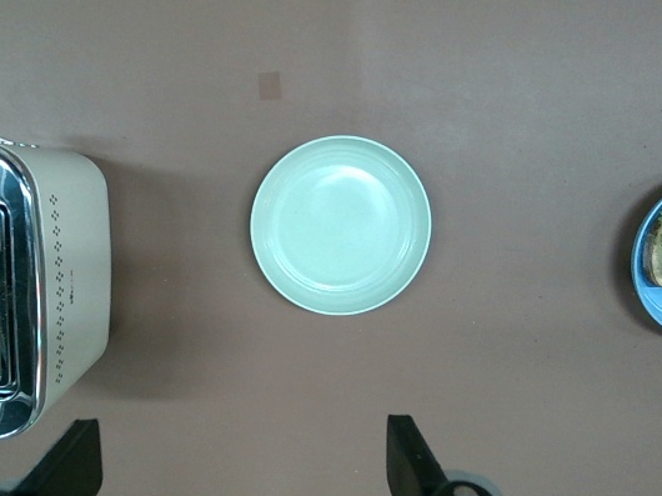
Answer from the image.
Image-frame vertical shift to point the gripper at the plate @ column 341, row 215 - up
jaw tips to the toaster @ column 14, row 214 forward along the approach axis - 21 cm
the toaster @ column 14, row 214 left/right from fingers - left by 19 cm
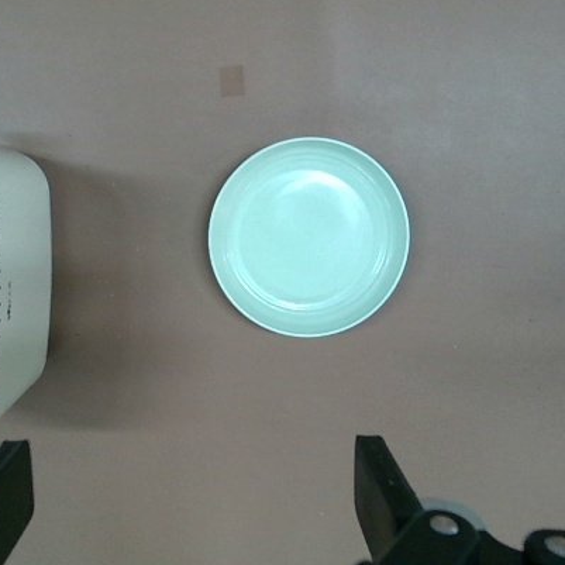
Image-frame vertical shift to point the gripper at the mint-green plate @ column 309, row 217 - up
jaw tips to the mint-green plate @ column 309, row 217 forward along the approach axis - 39 cm
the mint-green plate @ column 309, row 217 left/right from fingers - right by 9 cm
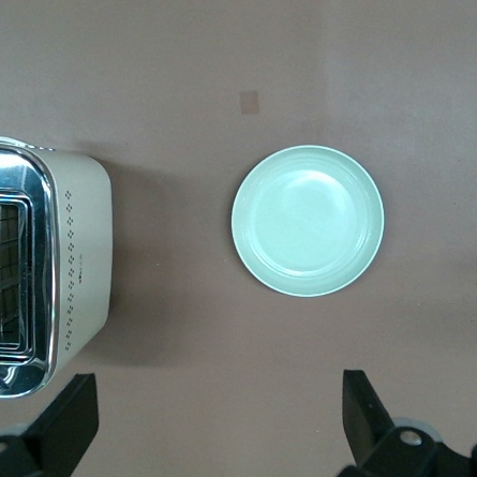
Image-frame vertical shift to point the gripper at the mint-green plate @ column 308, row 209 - up
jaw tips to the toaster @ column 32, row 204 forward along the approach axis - 22 cm
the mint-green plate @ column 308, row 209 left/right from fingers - right by 9 cm
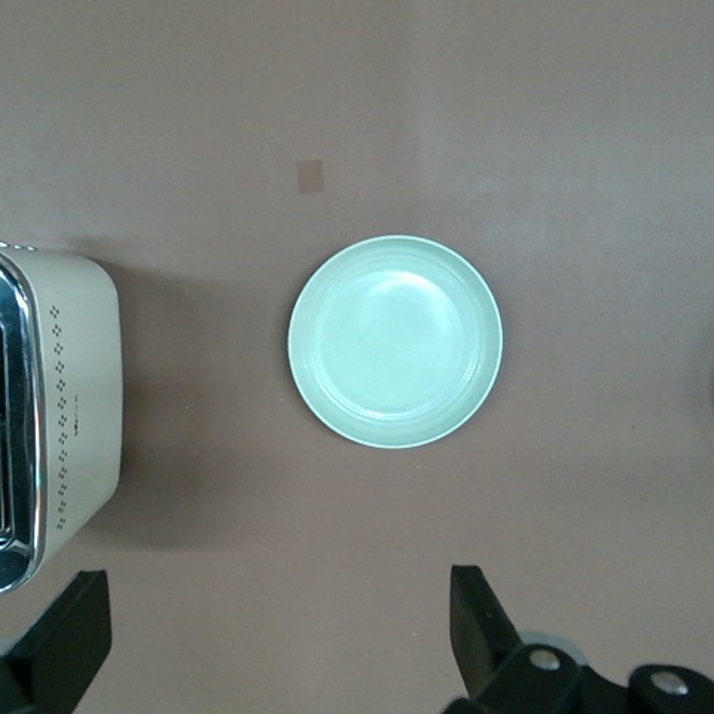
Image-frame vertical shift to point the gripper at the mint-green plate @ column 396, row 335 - up
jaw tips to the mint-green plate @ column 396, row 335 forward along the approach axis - 39 cm
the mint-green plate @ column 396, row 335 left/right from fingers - right by 8 cm
